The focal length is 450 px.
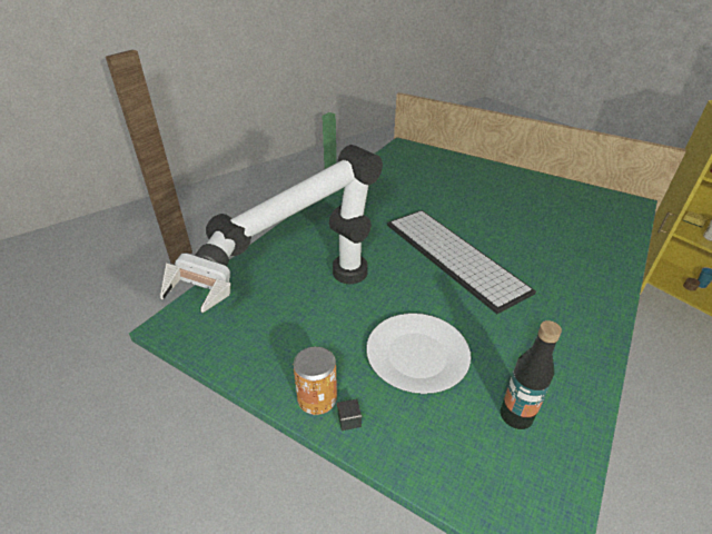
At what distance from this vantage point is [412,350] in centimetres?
95.2

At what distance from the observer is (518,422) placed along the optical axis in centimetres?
80.4

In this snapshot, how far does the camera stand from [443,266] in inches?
45.64

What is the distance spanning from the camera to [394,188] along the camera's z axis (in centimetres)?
150.2

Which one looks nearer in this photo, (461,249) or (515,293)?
(515,293)

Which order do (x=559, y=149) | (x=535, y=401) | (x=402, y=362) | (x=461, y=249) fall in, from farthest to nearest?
(x=559, y=149) > (x=461, y=249) > (x=402, y=362) > (x=535, y=401)

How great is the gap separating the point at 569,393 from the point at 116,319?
2.00 meters

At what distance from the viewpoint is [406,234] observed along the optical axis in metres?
1.27

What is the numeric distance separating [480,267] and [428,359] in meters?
0.33

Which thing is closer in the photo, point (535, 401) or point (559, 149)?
point (535, 401)

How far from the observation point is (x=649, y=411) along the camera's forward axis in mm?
1778

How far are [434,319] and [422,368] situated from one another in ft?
0.43

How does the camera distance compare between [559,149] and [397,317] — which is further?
[559,149]

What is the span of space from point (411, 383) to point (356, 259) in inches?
13.60

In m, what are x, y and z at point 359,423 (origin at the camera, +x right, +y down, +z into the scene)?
(0.007, 0.278, 0.807)

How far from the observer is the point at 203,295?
1.09m

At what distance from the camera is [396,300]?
3.536 feet

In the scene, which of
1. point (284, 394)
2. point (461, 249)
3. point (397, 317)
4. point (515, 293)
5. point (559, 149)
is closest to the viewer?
point (284, 394)

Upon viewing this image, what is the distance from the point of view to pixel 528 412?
0.78 m

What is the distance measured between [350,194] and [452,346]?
0.39 m

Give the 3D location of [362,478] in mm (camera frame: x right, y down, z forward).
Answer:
(10, 356, 762)

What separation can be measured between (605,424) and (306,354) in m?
0.56

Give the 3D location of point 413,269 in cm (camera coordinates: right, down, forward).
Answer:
(14.8, 0.7, 117.0)
